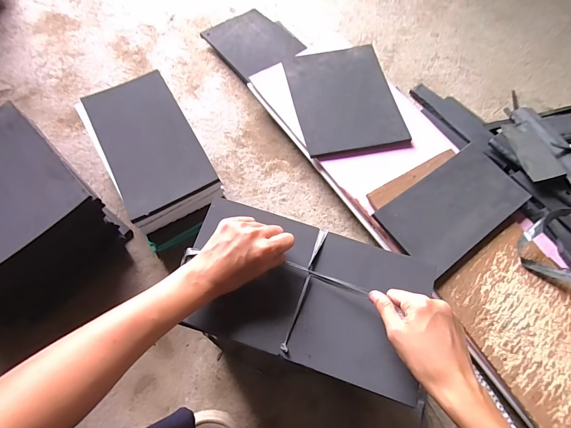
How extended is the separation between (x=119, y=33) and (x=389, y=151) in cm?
83.9

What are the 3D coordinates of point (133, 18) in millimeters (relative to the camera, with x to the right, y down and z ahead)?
(-453, -581, 957)

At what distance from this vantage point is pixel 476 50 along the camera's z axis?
35.08 inches

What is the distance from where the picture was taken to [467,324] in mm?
533

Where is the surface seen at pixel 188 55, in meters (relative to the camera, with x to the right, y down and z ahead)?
(-0.267, -0.437, 0.888)

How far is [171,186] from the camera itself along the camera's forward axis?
0.542 m

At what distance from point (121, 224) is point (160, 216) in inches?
5.65

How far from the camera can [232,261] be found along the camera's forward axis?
1.113ft

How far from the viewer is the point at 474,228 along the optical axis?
0.585 meters

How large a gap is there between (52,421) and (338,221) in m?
0.543

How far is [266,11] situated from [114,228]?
2.546 ft

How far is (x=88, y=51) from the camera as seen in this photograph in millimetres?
898

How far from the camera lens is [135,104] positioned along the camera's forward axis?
0.610m

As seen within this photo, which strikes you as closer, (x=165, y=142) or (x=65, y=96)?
(x=165, y=142)

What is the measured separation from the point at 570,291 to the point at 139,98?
0.862 m

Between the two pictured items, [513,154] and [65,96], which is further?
[65,96]

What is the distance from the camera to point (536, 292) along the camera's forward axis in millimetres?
562

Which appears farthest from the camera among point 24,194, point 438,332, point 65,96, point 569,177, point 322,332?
point 65,96

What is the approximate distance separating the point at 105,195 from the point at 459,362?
0.709 metres

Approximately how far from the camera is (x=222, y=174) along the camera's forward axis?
0.725 metres

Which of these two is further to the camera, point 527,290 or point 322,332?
point 527,290

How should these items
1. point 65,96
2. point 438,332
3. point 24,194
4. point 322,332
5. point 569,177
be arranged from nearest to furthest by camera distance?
point 438,332
point 322,332
point 24,194
point 569,177
point 65,96

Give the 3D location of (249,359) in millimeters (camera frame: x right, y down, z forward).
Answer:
(-64, 255, 564)
